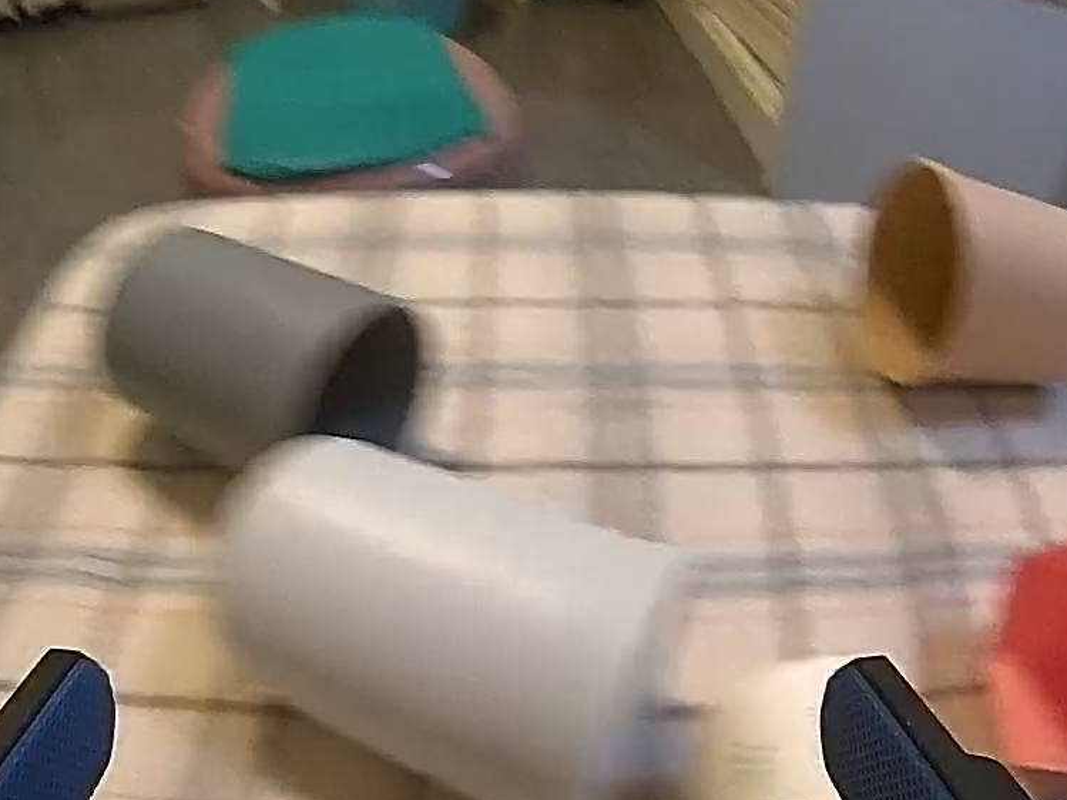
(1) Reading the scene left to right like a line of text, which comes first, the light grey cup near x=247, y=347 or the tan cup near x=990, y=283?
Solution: the light grey cup
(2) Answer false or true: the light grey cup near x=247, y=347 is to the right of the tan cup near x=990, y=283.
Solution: false
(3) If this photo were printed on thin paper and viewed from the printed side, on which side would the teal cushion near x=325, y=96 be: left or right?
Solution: left
